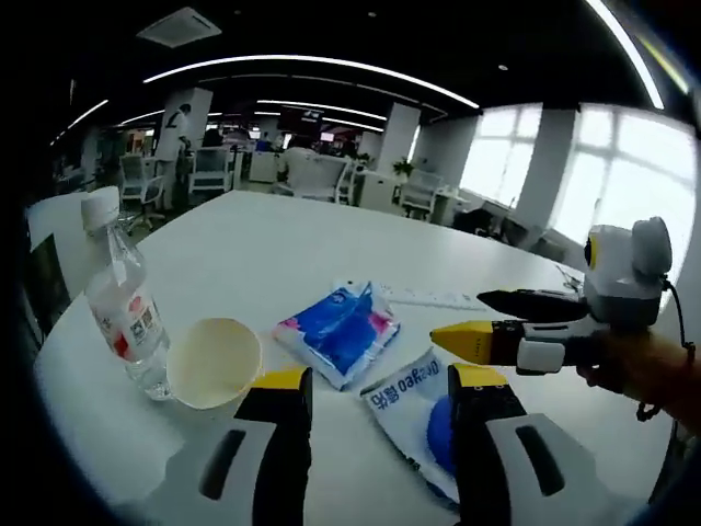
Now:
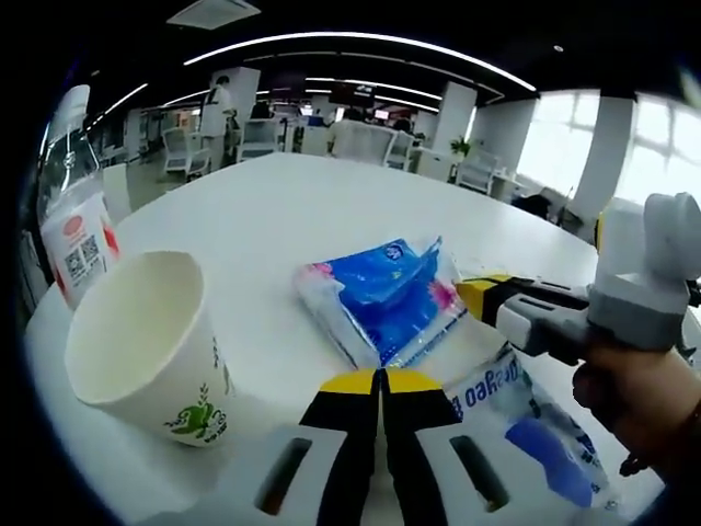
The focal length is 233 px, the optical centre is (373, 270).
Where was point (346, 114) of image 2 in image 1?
[294, 140]
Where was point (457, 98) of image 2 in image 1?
[401, 118]
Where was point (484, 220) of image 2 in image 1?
[422, 250]
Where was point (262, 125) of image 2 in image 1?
[214, 154]
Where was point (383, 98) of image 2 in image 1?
[330, 119]
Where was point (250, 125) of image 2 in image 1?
[202, 153]
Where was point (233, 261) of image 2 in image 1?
[230, 308]
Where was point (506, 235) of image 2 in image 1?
[441, 261]
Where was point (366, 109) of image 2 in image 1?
[313, 134]
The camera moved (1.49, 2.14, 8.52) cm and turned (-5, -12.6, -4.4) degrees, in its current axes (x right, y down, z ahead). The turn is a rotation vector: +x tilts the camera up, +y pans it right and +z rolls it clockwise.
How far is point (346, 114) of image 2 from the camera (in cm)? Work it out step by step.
Match in image 1: (294, 140)
Lens distortion: too large to triangulate
Depth by eye ≈ 257.6 cm
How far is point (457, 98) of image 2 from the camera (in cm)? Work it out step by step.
Match in image 1: (401, 118)
Lens distortion: too large to triangulate
Depth by eye ≈ 397.3 cm
